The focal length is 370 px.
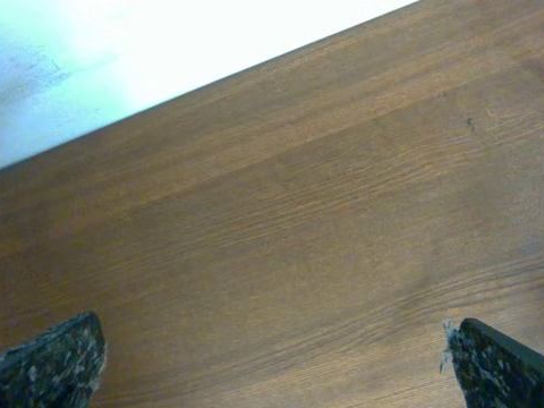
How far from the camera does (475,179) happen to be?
456 mm

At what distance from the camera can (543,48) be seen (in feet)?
1.546

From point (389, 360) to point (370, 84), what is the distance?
367 millimetres

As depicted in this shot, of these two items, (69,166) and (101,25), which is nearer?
(101,25)

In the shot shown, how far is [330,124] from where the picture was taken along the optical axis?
517 mm

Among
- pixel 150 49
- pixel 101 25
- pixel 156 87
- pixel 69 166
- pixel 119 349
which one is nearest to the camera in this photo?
pixel 101 25

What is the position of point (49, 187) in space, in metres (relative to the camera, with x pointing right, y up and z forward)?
(-0.358, 0.026, 0.603)

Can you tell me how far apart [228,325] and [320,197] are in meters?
0.209

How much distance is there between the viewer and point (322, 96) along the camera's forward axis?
529 millimetres

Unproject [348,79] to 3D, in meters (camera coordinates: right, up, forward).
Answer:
(0.111, 0.179, 0.525)

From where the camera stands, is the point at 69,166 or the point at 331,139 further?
the point at 69,166

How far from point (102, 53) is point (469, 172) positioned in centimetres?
49.1

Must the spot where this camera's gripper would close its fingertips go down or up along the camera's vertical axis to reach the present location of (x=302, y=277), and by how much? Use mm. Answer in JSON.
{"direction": "down", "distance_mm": 62}

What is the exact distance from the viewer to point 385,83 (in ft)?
1.676

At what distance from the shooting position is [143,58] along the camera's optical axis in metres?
0.494

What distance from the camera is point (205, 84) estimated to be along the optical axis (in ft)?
1.896

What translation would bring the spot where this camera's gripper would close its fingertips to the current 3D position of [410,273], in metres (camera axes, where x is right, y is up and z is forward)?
(0.170, -0.053, 0.355)

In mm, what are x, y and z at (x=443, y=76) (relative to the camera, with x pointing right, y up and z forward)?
(236, 175, 494)

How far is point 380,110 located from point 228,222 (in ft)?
0.862

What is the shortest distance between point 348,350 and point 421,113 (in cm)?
32.4

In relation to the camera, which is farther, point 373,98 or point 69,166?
point 69,166

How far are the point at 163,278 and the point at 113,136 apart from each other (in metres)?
0.245

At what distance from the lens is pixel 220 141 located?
55.1 centimetres

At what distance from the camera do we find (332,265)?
47.4 cm

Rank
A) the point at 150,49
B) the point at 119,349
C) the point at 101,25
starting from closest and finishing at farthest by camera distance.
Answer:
1. the point at 101,25
2. the point at 150,49
3. the point at 119,349

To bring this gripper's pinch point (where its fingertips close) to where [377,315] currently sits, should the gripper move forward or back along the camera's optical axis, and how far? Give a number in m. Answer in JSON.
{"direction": "forward", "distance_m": 0.353}

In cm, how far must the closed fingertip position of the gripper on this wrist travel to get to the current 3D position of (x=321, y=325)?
39.0
